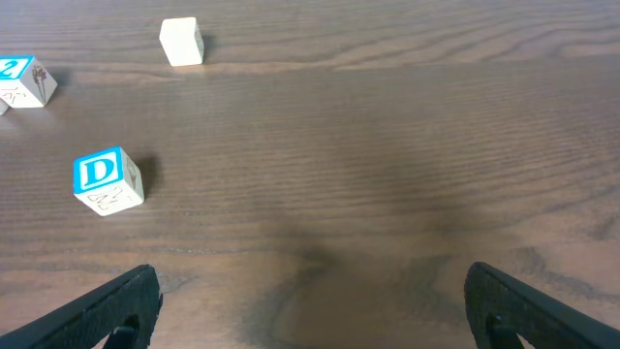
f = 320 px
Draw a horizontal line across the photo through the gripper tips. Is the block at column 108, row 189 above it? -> yes
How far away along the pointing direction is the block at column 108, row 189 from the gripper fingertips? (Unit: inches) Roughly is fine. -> about 4 in
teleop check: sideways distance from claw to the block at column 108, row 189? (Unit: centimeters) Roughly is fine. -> left by 12 cm
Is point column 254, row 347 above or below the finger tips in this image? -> below
